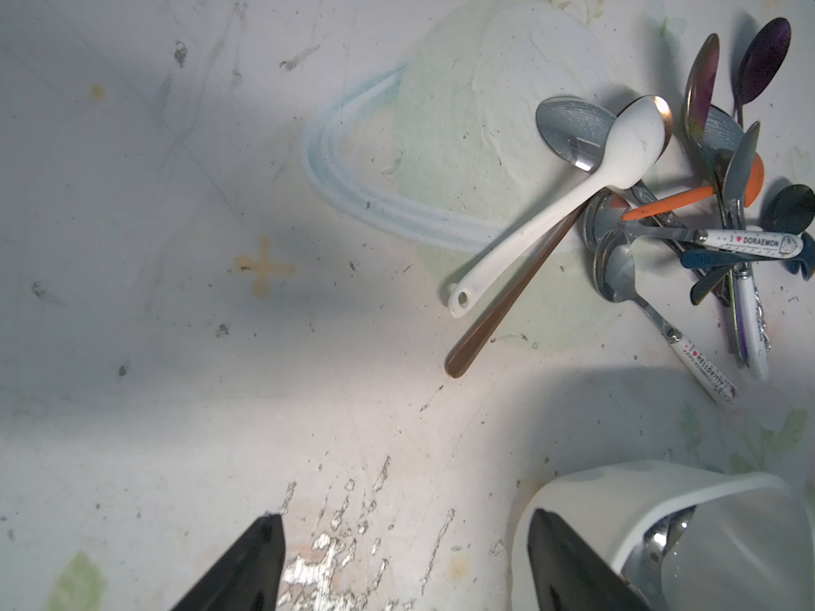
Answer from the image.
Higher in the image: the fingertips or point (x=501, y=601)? In the image, the fingertips appear higher than point (x=501, y=601).
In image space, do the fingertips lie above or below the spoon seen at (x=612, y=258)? The fingertips appear below the spoon seen at (x=612, y=258) in the picture.
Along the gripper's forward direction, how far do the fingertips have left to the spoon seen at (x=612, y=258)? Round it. Approx. 14 centimetres.
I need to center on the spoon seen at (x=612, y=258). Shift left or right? I'm going with right.
